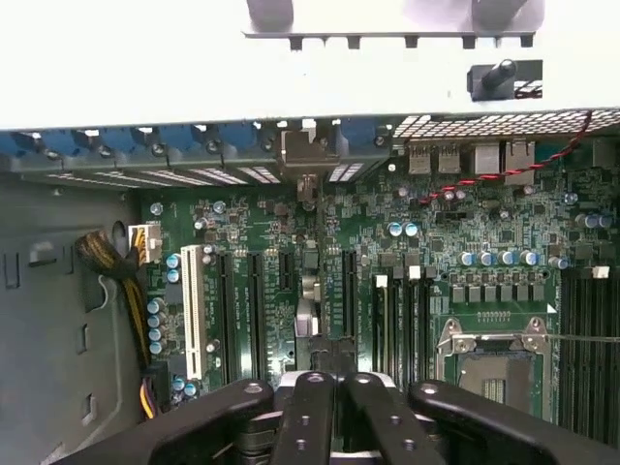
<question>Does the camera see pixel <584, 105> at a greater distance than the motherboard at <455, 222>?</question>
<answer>No</answer>
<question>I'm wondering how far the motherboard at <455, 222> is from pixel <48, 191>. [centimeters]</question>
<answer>22.8 centimeters</answer>
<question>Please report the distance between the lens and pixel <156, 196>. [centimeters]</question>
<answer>25.1 centimeters</answer>
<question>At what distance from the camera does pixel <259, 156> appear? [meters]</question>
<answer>0.141 meters</answer>
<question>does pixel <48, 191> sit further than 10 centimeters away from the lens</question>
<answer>Yes</answer>
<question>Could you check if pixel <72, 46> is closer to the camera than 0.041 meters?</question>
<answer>No</answer>
